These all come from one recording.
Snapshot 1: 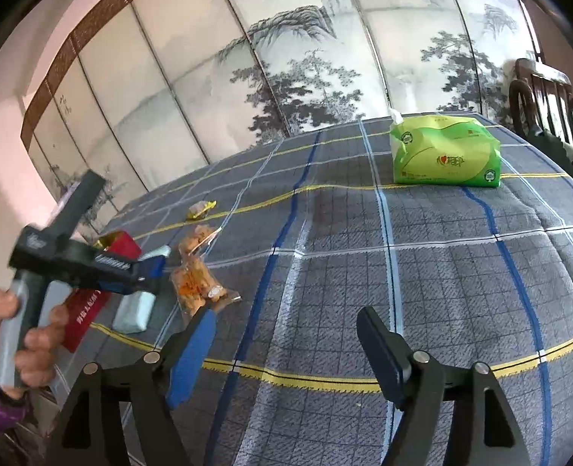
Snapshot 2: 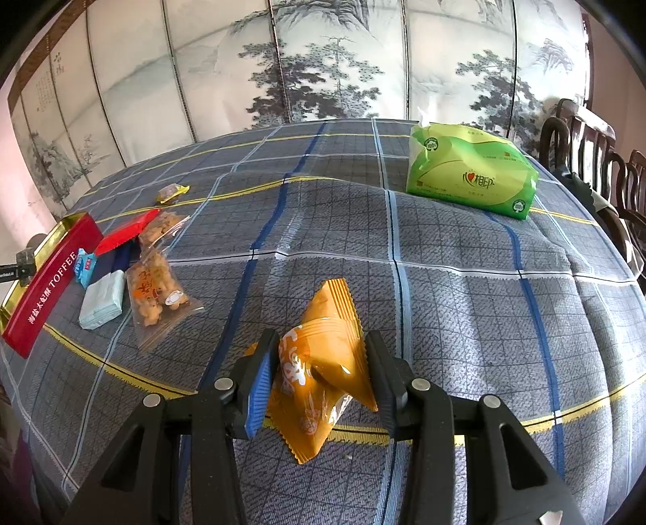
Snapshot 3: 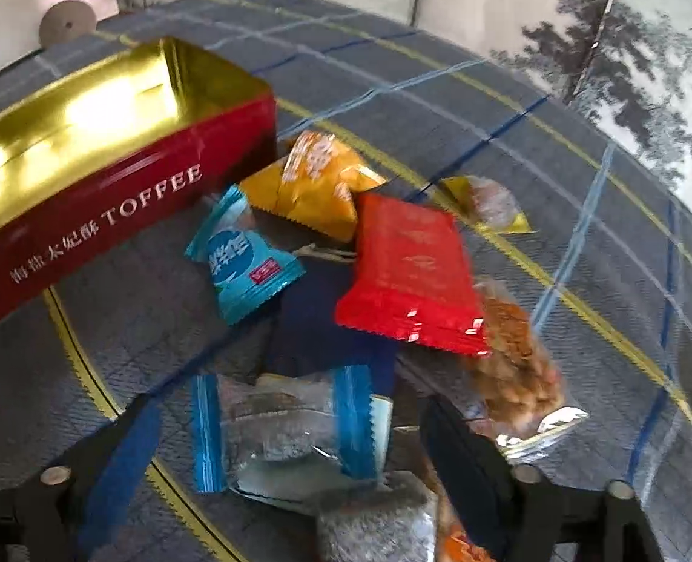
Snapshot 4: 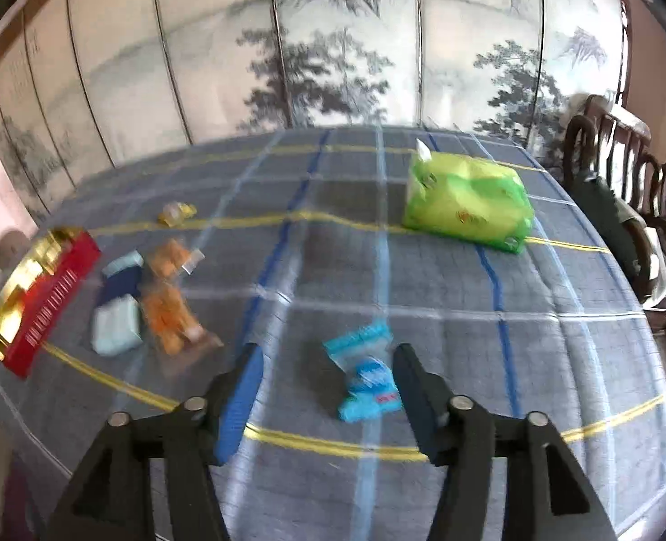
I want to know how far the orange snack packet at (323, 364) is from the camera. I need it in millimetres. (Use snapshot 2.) 90
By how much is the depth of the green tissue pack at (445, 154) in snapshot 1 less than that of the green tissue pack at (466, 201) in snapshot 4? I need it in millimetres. 47
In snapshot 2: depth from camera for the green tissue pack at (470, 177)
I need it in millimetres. 184
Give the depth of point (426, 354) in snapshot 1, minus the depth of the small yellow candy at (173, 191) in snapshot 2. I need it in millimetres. -201
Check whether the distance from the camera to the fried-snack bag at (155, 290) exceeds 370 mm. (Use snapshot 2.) nope
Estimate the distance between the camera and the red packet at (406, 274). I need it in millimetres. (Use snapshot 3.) 152
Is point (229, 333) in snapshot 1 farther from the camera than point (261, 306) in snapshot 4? nope
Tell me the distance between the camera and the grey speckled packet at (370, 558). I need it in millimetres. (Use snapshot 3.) 88
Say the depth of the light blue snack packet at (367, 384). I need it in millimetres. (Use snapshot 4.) 158
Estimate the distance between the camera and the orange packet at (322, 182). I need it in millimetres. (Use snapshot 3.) 179
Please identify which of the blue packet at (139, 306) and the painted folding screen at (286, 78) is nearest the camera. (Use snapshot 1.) blue packet
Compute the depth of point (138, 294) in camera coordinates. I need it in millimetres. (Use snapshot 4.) 243
